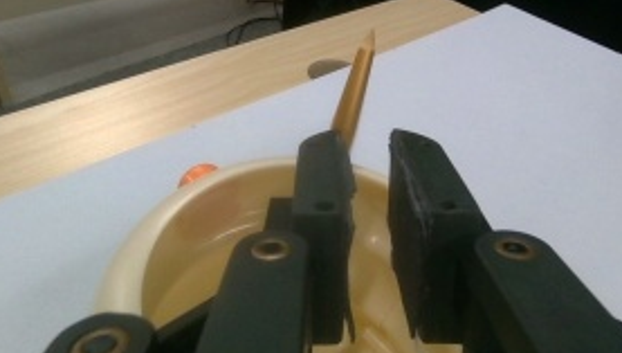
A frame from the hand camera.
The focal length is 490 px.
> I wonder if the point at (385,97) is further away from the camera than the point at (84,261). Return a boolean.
true
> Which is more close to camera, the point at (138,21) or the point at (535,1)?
the point at (535,1)
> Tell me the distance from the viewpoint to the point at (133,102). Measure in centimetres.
35.0 centimeters
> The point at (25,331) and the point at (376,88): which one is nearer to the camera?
the point at (25,331)
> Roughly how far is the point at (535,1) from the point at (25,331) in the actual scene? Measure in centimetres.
106.9 centimeters
